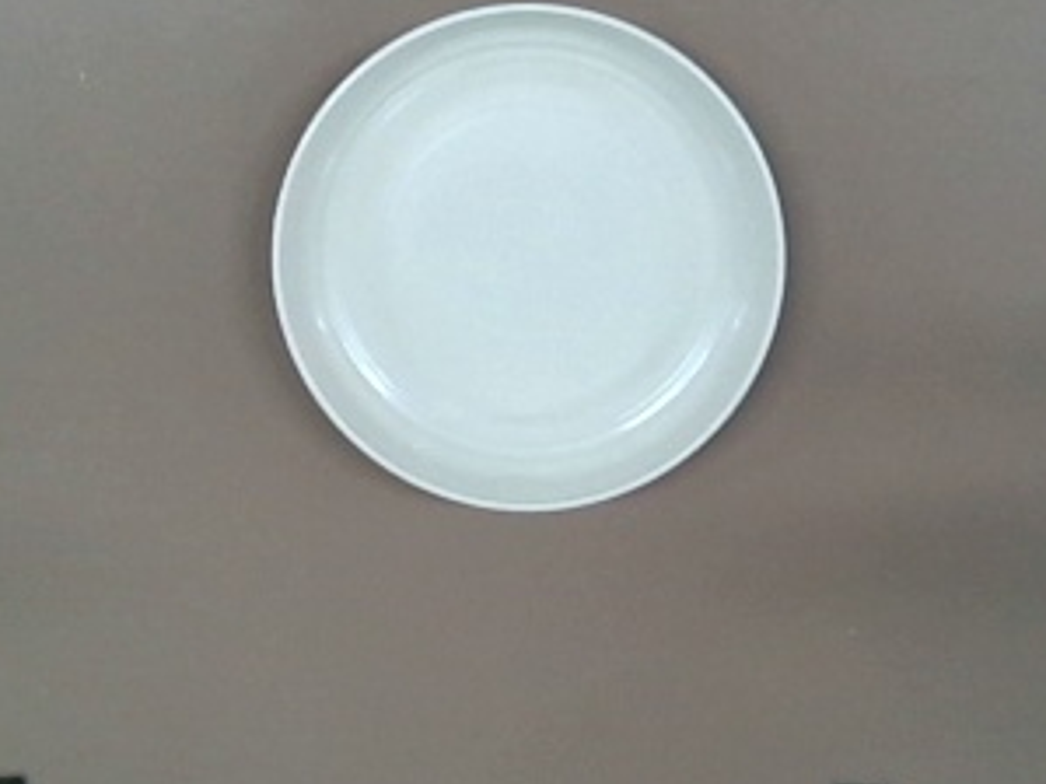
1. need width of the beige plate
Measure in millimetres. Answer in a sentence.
I'd estimate 199 millimeters.
